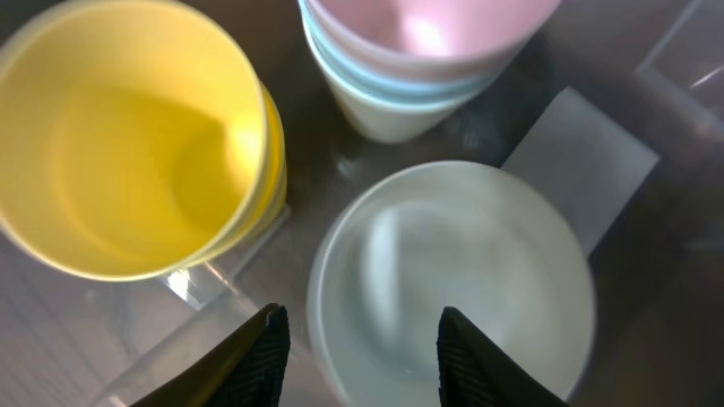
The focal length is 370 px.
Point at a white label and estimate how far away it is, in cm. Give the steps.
Position in the image: (577, 148)
Edges: (528, 133), (624, 207)
Span in pixels = √((624 - 528)² + (207 - 133)²) = 121 px
Actual span ≈ 7.2 cm
Distance from the camera = focal length × actual span / span in pixels = 370 × 7.2 / 121 = 22.0 cm
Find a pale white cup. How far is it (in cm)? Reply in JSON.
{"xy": [453, 295], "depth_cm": 20.2}
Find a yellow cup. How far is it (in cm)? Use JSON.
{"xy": [126, 148], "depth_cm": 14.2}
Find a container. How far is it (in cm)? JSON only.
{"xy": [498, 283], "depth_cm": 20.1}
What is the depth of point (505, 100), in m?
0.220
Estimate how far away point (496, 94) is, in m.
0.220
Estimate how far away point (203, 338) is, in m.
0.200
